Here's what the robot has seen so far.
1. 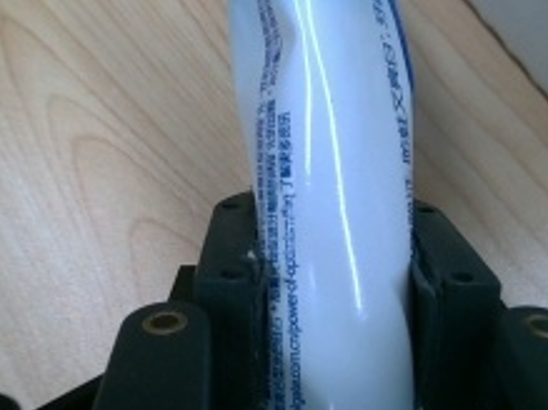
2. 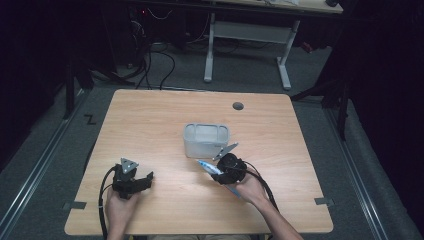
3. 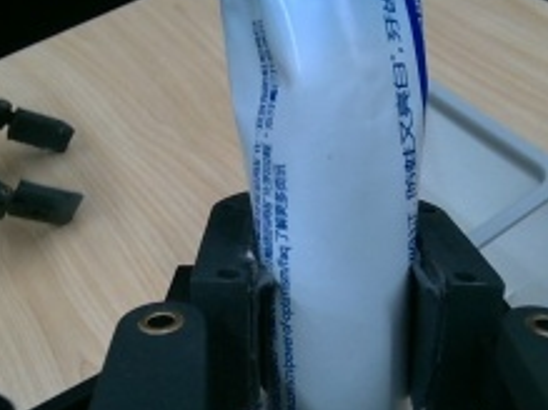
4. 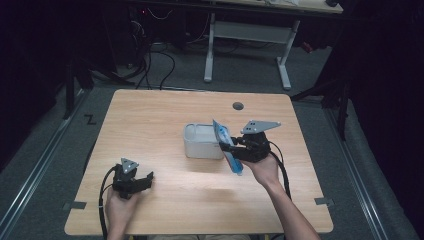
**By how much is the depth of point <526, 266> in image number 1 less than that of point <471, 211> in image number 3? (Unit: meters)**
0.061 m

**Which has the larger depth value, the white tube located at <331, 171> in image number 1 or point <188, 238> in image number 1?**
point <188, 238> in image number 1

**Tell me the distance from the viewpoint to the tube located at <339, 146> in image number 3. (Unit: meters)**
0.078 m

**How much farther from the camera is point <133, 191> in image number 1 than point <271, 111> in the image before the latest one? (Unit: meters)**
0.066 m

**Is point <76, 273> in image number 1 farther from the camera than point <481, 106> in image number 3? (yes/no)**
no

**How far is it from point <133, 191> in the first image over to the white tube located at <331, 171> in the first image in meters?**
0.082 m

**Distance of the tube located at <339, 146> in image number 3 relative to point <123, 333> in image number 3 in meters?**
0.039 m

